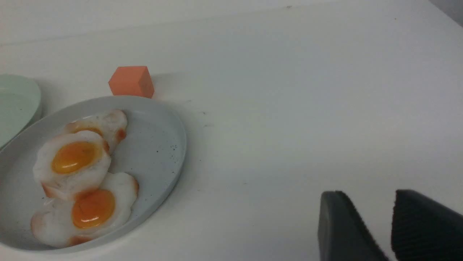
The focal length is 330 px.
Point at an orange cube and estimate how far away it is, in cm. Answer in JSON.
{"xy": [131, 81], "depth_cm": 36.6}
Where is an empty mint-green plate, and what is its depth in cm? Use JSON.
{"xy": [16, 102], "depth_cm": 41.1}
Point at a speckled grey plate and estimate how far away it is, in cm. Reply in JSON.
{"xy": [159, 134], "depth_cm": 34.7}
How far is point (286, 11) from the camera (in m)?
0.530
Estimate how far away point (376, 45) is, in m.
0.434
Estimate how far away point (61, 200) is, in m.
0.285
